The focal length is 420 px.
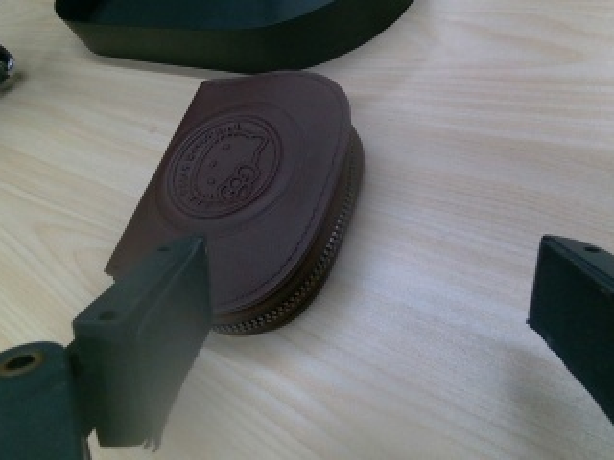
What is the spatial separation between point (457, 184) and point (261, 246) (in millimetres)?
80

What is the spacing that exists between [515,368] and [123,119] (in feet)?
0.831

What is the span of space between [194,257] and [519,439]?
101 millimetres

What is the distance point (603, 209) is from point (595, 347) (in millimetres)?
83

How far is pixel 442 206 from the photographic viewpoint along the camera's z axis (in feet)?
0.519

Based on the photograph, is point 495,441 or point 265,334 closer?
point 495,441

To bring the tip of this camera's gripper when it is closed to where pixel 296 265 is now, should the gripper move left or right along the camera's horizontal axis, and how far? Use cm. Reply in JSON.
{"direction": "left", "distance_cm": 1.9}

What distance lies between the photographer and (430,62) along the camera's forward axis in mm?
200

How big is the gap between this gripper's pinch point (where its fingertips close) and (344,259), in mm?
49

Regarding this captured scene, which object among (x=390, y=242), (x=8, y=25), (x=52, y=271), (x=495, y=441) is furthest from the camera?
(x=8, y=25)

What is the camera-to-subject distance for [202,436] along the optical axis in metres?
0.145

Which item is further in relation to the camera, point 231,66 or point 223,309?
point 231,66

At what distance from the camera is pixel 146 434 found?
2.82 inches

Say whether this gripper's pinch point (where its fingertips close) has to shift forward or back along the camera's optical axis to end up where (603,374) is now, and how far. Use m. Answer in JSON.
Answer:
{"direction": "back", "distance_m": 0.039}

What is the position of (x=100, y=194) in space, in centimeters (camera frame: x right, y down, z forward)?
(-11.2, -1.9, 23.4)

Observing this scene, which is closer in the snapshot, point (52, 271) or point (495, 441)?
point (495, 441)

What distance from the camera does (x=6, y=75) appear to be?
34.4 cm

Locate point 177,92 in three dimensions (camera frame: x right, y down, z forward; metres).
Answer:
(-0.079, -0.085, 0.262)

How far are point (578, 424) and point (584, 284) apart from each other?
5.9cm

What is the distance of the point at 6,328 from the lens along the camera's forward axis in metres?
0.204

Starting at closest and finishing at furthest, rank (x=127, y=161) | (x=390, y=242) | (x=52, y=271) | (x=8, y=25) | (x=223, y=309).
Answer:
(x=223, y=309) → (x=390, y=242) → (x=52, y=271) → (x=127, y=161) → (x=8, y=25)

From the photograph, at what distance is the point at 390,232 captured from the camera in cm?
16.0

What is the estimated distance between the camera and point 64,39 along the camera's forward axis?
14.36 inches

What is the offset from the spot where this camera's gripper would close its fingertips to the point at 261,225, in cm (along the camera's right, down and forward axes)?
(-3.1, -0.8, 3.5)

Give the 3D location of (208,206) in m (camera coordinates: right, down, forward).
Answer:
(-0.037, -0.009, 0.160)

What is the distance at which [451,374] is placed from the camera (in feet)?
0.417

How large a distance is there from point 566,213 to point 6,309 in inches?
9.86
